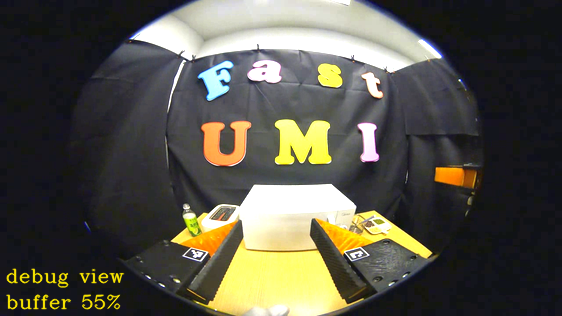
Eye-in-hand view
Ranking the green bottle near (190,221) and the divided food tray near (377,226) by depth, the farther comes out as the divided food tray.
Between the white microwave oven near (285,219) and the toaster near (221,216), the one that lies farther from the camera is the toaster.
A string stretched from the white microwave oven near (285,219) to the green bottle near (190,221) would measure 0.40 m.
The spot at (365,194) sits 0.82 m from the camera.
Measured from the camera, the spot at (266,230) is 0.41 m away.
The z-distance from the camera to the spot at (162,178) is 0.63 m.
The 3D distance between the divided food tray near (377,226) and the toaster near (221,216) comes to 0.75 m.
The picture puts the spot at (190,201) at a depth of 0.76 m.
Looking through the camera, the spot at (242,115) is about 0.77 m away.
